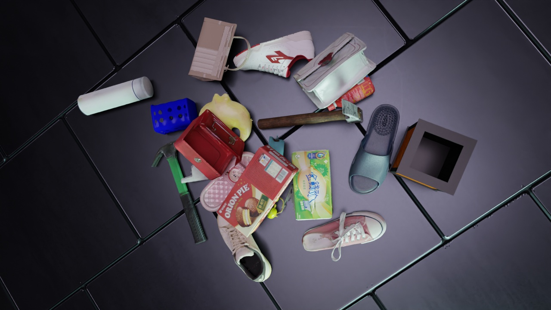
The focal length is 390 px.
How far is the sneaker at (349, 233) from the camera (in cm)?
108.8
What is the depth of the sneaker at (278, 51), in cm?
114.4
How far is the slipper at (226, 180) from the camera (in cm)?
116.5
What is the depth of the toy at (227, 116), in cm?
117.0
